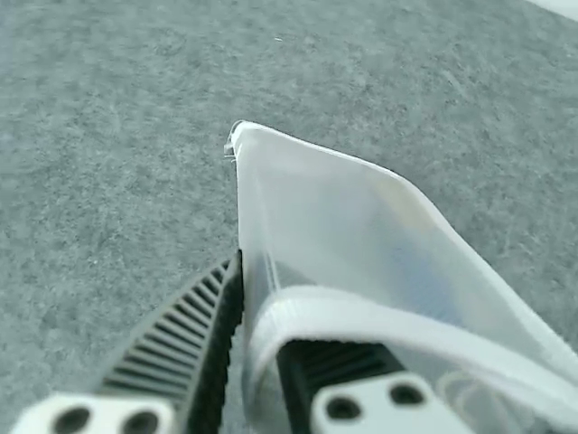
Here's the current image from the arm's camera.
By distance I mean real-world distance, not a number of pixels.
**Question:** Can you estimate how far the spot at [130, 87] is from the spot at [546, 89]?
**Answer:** 339 mm

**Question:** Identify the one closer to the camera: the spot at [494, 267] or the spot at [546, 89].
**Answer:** The spot at [494, 267]

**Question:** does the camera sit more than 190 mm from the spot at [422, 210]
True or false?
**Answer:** True

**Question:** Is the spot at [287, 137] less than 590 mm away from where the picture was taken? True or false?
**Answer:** True

